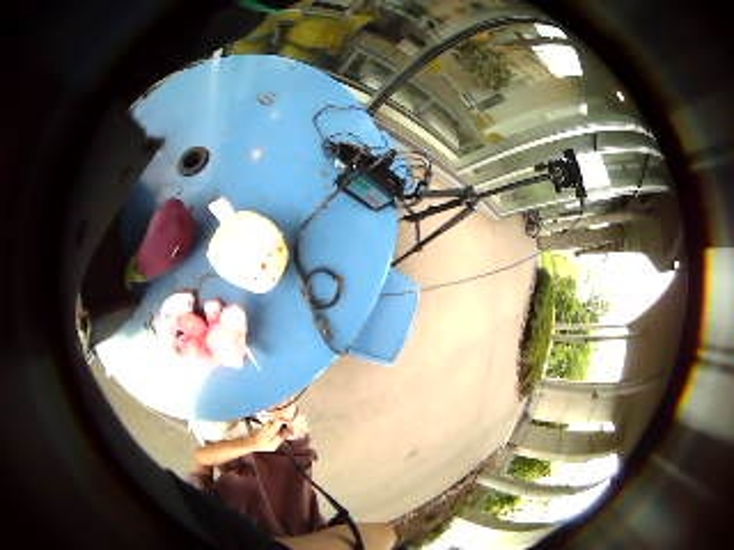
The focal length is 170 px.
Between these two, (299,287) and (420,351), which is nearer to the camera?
(299,287)

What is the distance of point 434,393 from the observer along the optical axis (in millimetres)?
1532

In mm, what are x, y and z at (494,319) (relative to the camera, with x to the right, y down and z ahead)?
(1747, 787, 2097)

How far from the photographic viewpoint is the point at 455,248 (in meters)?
1.96

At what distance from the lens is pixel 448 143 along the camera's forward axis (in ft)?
4.76

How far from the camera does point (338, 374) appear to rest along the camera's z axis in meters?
1.26

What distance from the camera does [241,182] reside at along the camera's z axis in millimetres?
271

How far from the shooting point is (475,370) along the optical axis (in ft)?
5.96

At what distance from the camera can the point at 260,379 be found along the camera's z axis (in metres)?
0.26

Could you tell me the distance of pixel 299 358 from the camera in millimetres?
310

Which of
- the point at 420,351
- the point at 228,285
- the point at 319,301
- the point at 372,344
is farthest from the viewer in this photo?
the point at 420,351

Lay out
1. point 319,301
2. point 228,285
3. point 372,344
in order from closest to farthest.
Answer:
point 228,285 → point 319,301 → point 372,344

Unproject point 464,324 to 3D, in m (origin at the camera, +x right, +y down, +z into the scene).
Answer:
(1.096, 0.709, 1.854)

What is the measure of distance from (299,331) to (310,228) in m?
0.21

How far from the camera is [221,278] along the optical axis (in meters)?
0.25

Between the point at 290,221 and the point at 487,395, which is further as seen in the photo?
the point at 487,395

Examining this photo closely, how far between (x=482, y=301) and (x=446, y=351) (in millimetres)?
917

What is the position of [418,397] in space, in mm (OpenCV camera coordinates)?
(468, 1354, 1453)

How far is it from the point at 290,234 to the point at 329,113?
15.39 inches

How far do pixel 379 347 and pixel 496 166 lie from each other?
88.09 inches

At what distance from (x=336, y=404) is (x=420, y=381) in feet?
2.79

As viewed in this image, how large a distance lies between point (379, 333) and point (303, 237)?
0.67 m
